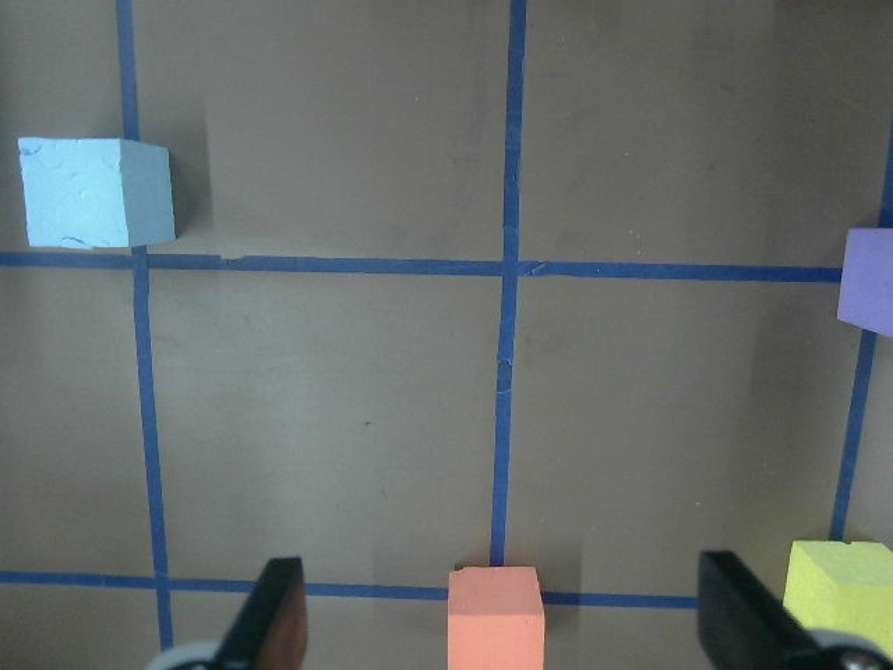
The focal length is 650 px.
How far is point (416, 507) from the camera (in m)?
0.45
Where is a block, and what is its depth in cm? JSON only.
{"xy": [94, 191], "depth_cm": 36.2}
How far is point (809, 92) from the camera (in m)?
0.39
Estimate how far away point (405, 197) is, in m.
0.41
